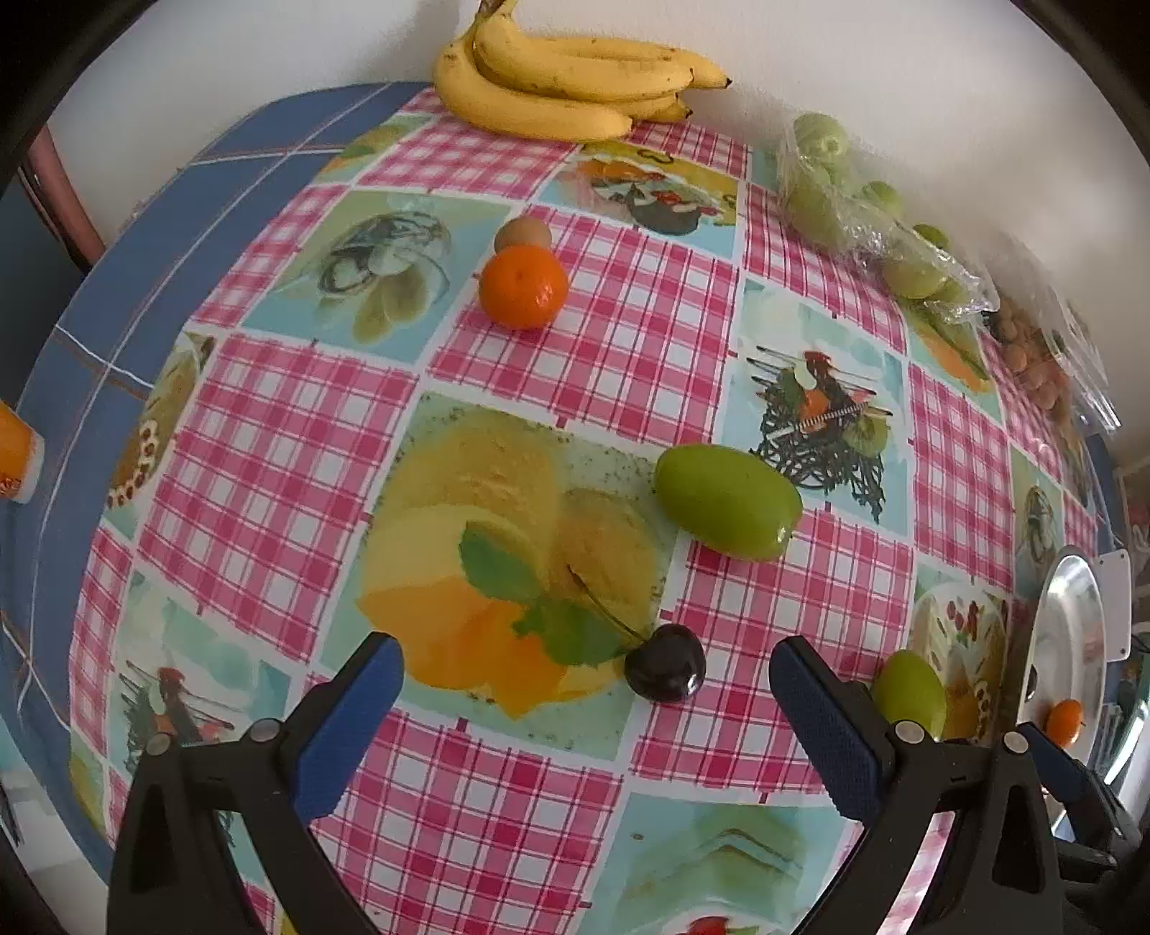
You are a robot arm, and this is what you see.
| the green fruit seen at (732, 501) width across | 1.3 in |
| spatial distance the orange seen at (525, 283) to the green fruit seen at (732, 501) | 4.4 in |
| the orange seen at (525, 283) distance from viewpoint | 6.1 in |
